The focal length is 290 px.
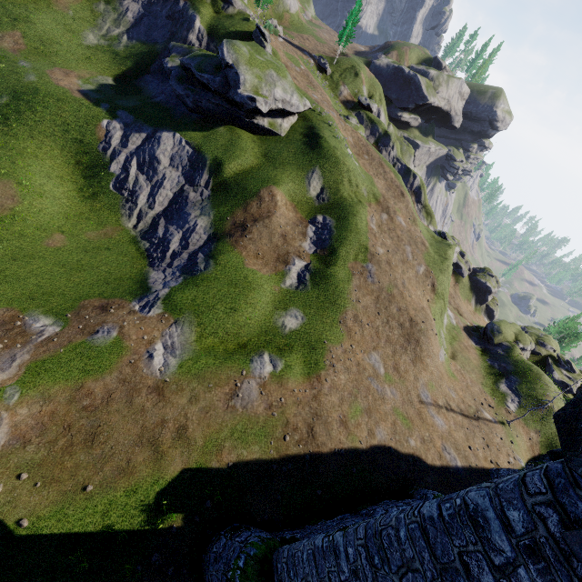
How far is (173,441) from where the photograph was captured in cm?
1556

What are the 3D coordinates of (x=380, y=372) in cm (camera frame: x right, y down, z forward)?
(743, 675, 2412)

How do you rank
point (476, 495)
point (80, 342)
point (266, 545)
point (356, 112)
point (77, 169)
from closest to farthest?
point (476, 495), point (266, 545), point (80, 342), point (77, 169), point (356, 112)

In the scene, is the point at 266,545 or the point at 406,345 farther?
the point at 406,345

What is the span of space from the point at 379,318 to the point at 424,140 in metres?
63.9

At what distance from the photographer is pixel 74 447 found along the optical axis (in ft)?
46.4

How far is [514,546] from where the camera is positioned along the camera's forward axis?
4672 millimetres

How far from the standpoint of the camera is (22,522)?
11742mm

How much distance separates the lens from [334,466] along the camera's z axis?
17062 millimetres

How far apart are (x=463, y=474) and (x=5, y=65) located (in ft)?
186

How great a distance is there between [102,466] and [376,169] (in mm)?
44307

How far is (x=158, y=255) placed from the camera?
91.2 feet

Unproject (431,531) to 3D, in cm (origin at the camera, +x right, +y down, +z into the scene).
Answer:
(285, 489, 591)

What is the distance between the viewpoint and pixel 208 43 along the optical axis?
3944cm

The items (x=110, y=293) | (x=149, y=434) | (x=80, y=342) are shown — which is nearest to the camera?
(x=149, y=434)

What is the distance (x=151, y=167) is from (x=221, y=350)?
22.9 m

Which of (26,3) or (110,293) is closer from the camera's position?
(110,293)

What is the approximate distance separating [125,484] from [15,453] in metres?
5.03

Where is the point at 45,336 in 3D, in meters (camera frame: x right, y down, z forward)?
(-15.04, 2.76, 17.86)

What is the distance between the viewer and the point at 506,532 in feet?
15.7

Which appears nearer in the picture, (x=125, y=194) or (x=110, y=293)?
(x=110, y=293)

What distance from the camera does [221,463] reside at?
15.5 meters

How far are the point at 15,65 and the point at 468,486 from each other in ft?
188
